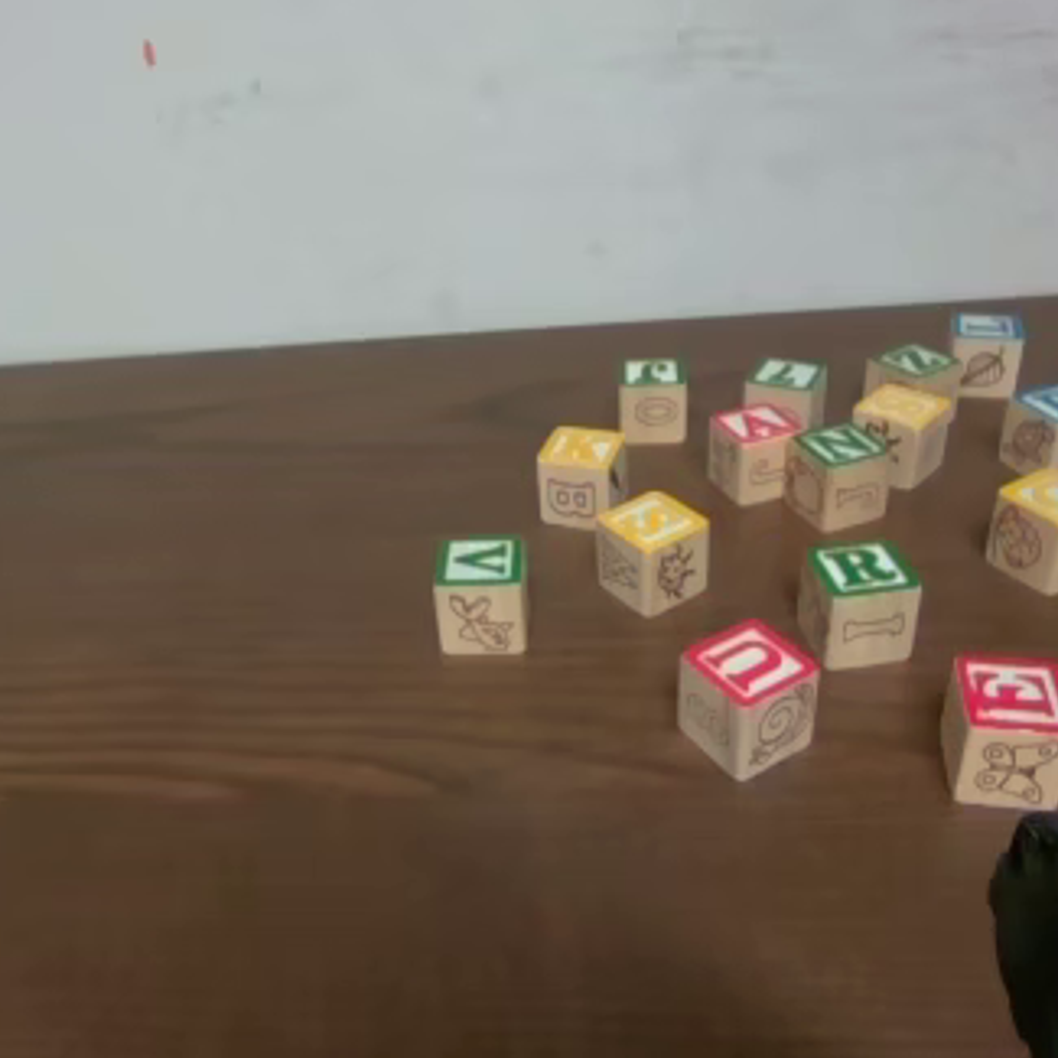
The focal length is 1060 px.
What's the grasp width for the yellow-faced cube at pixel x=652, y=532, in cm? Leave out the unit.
4
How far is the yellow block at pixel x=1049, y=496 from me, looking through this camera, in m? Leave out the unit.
0.37
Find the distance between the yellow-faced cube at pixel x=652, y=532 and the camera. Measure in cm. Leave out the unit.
38
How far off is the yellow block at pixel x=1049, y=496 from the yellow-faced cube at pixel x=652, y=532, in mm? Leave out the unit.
141
